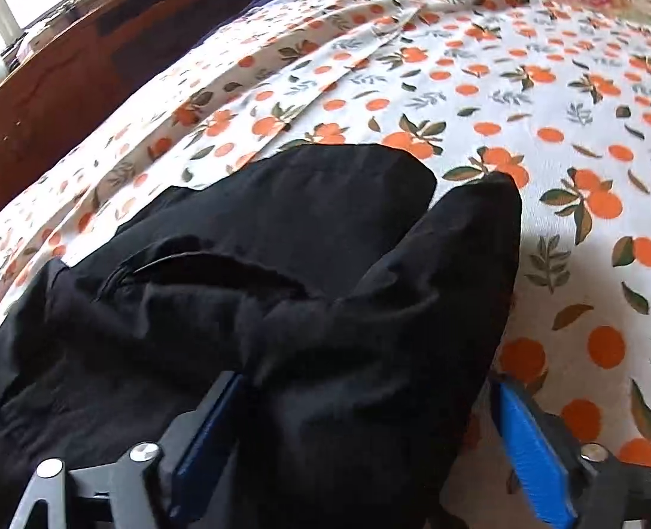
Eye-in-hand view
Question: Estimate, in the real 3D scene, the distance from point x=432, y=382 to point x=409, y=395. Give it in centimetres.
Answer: 0.7 centimeters

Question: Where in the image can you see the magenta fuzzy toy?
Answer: not visible

